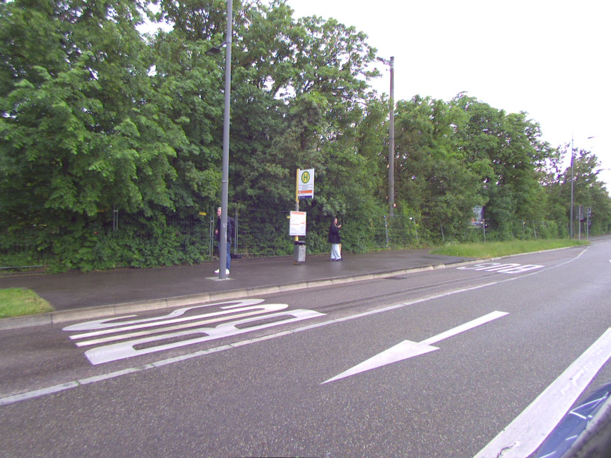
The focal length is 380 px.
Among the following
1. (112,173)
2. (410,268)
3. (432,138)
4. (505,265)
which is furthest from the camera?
(432,138)

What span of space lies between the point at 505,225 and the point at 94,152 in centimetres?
3425

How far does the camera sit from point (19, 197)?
9.50m

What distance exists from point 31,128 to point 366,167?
15.3m

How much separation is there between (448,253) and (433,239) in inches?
281

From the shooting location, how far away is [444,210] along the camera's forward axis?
26.4 meters

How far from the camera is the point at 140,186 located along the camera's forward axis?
10470mm

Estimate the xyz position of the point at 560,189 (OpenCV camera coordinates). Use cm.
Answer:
(3174, -483, 5000)

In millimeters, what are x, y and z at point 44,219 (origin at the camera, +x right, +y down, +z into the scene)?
(-7379, -246, 10194)

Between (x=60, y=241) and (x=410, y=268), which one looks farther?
(x=410, y=268)

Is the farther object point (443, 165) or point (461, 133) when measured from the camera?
point (461, 133)

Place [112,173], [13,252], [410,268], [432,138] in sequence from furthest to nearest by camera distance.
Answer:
1. [432,138]
2. [410,268]
3. [13,252]
4. [112,173]

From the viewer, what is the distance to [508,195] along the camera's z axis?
34736mm

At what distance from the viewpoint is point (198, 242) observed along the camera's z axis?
44.8 ft

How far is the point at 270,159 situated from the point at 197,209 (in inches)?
180

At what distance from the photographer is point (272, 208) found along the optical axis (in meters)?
16.4

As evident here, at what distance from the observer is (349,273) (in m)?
11.6

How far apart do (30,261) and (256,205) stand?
8692mm

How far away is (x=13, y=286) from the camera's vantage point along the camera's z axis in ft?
25.5

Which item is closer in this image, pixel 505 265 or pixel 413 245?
pixel 505 265

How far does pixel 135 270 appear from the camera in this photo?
11109 mm

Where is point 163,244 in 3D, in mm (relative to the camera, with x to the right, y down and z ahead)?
(-4803, 503, 12511)

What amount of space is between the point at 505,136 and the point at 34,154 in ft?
122
